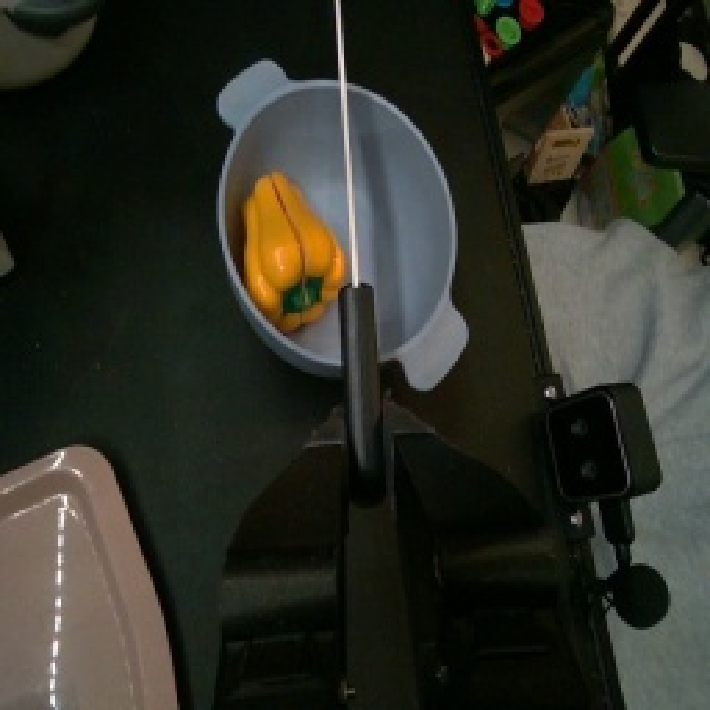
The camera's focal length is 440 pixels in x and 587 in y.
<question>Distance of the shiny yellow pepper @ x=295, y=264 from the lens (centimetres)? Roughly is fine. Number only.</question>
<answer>20</answer>
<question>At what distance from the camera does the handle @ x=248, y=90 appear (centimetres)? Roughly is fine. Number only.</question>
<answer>21</answer>
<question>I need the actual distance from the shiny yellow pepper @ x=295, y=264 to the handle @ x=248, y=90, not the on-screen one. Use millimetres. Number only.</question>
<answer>72</answer>
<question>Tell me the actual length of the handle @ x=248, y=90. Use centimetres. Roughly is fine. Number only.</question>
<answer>4</answer>
